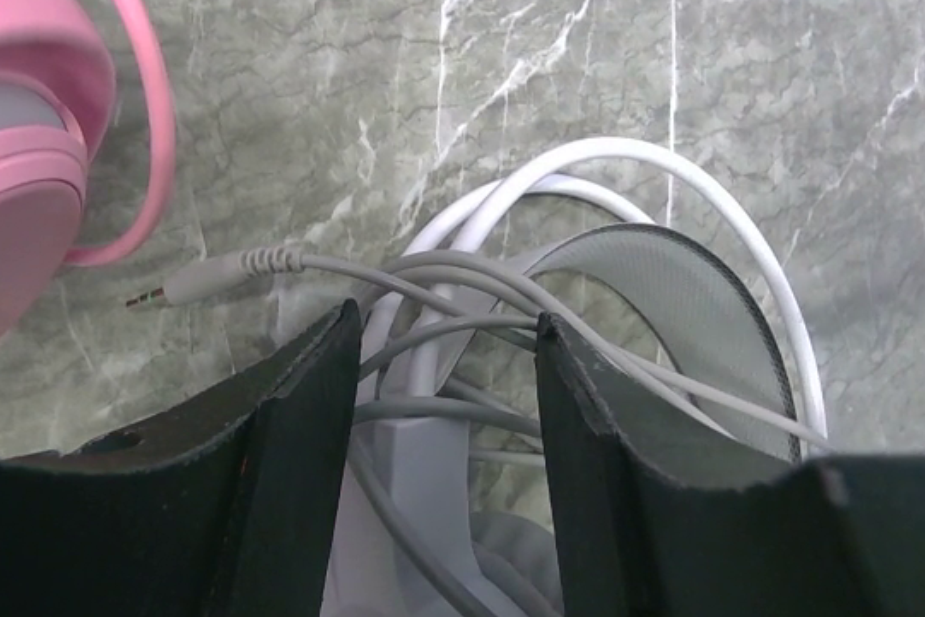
The off-center distance of the pink headphones at x=23, y=79 from the gripper centerline is 5.9 cm to the left.
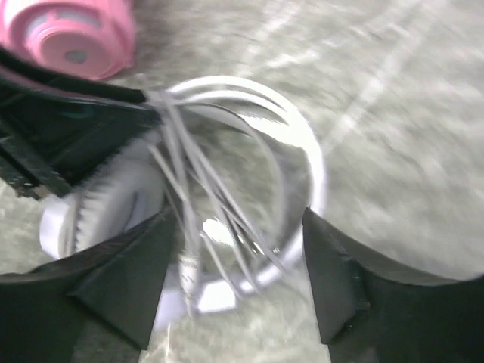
The off-center distance of the earcup cushion at x=130, y=181 from the gripper centerline is 8.4 cm to the left.
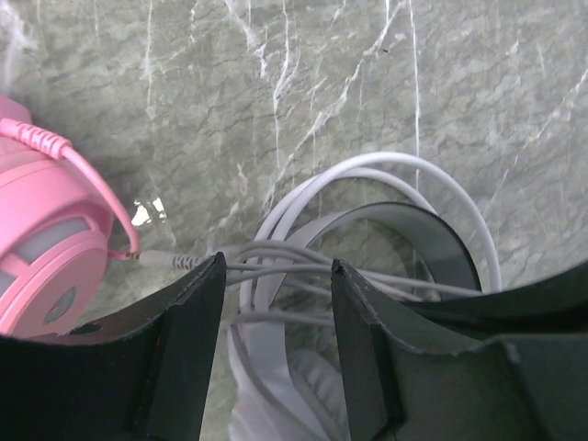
The off-center distance of the earcup cushion at x=317, y=380 from the gripper centerline is 1.8 cm to the right.
